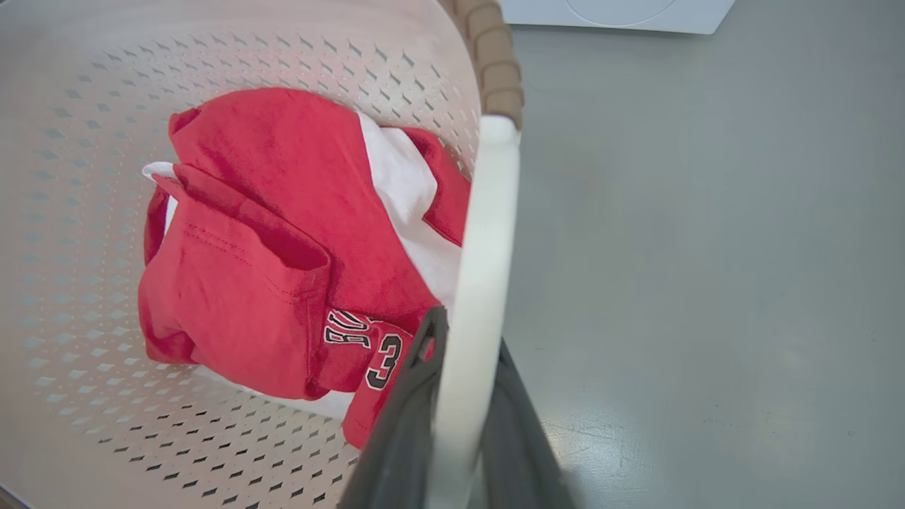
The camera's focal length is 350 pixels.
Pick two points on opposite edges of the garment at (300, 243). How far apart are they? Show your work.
Physical size ≈ 15.5 cm
Edge pixels: (253, 389), (345, 109)
Size in pixels = √((345 − 253)² + (389 − 109)²) = 295 px
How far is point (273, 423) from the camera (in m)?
0.208
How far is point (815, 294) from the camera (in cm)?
18.7
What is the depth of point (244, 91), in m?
0.177
